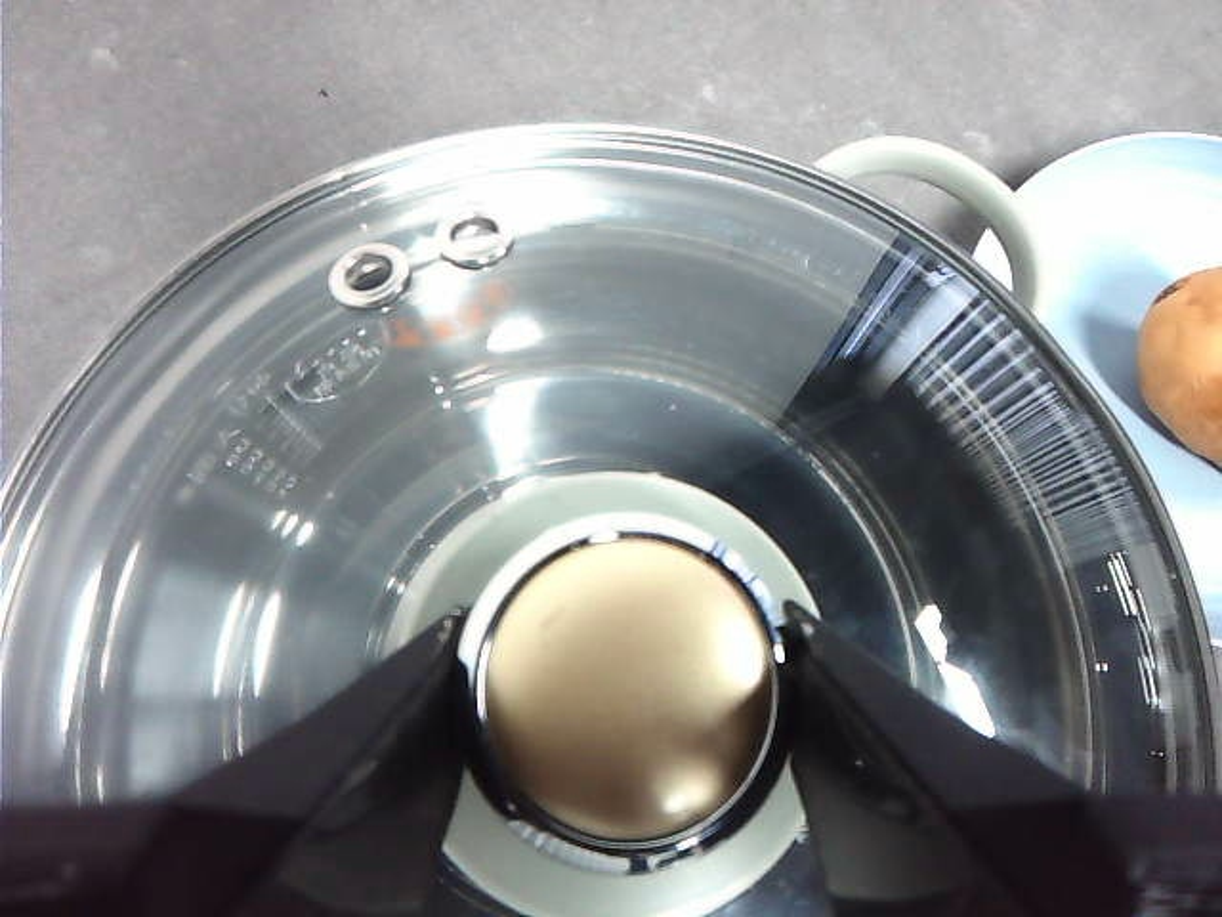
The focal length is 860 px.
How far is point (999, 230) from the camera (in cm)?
22.2
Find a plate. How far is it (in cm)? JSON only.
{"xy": [1117, 230], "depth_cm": 35.9}
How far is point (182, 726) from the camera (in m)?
0.183
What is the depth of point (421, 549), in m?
0.207
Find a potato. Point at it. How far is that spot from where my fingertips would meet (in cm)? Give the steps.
Where the fingertips would meet: pixel (624, 634), depth: about 13.3 cm
Potato: pixel (1188, 363), depth: about 30.2 cm
Forward = object depth - fingertip depth = 30.2 - 13.3 = 16.9 cm
Right of the fingertips: about 19.5 cm
Down from the fingertips: about -6.0 cm
Straight-line distance = sqrt(forward^2 + right^2 + down^2) = sqrt(16.9^2 + 19.5^2 + (-6.0)^2) = 26.5 cm
